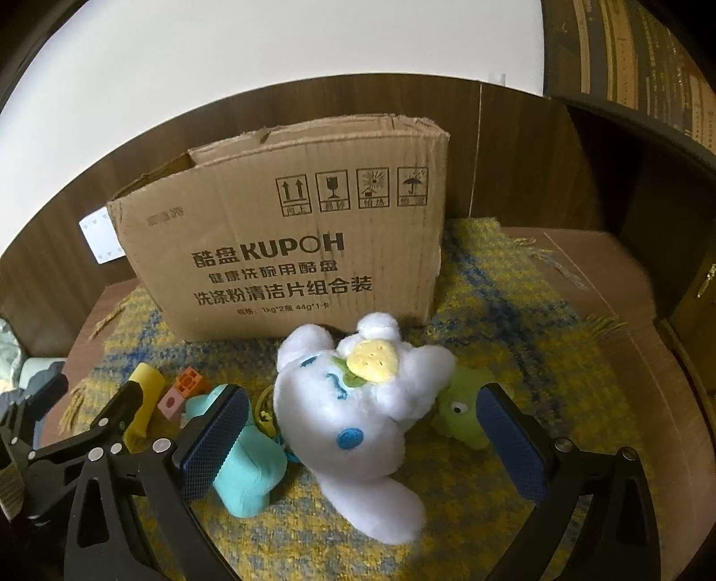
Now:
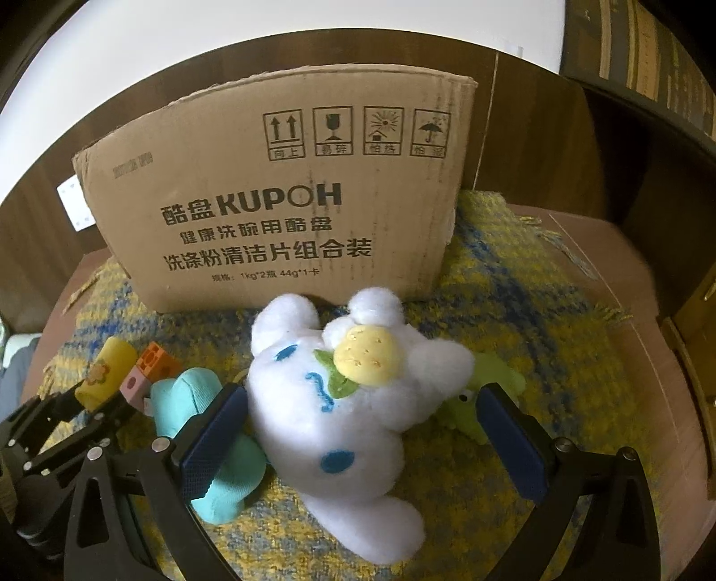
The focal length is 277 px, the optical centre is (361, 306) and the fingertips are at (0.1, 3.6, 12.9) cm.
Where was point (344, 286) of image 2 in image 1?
[351, 316]
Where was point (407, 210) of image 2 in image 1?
[399, 251]
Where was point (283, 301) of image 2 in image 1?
[303, 329]
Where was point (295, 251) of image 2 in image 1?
[308, 289]
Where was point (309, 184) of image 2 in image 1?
[317, 234]
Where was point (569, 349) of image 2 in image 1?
[557, 360]
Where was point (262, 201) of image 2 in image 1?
[279, 248]
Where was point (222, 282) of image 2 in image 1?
[246, 315]
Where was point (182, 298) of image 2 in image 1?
[209, 329]
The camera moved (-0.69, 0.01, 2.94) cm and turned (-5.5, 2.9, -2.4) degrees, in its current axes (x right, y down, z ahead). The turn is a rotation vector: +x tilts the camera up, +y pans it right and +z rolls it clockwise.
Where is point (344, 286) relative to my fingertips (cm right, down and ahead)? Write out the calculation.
In image 1: (351, 316)
Lens distortion: small
Corrected for the turn = (351, 316) rotated by (5.5, -2.9, 2.4) degrees = (337, 289)
Parallax in x = 337 - 344 = -7 px, too small to triangulate
Depth by eye ≈ 17.6 cm
Right of the camera = (x - centre x) * depth / focal length = (344 - 361) * 17.6 / 277 = -1.1 cm
Down from the camera = (y - centre y) * depth / focal length = (286 - 306) * 17.6 / 277 = -1.3 cm
From the fingertips = (right, down, depth) - fingertips = (-1.1, -1.3, 17.6) - (0.1, 3.6, 12.9) = (-1.2, -4.9, 4.7) cm
Is that point where the fingertips would close? no
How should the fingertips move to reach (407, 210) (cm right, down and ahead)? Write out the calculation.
In image 1: (399, 251)
Lens distortion: small
Corrected for the turn = (399, 251) rotated by (5.5, -2.9, 2.4) degrees = (388, 225)
Parallax in x = 388 - 407 = -19 px
Pixels from centre = 388 - 361 = 27 px
Depth = (focal length * move right - pixels from centre * move ahead) / parallax = (277 * (-0.69) - 27 * 2.94) / (-19) = (-191.13 - 79.38) / (-19) = -270.51 / (-19) = 14.2 cm
Right of the camera ≈ 2.5 cm
Down from the camera ≈ -5.2 cm
From the fingertips = (right, down, depth) - fingertips = (2.5, -5.2, 14.2) - (0.1, 3.6, 12.9) = (2.4, -8.8, 1.3) cm
Is that point where the fingertips would close? no
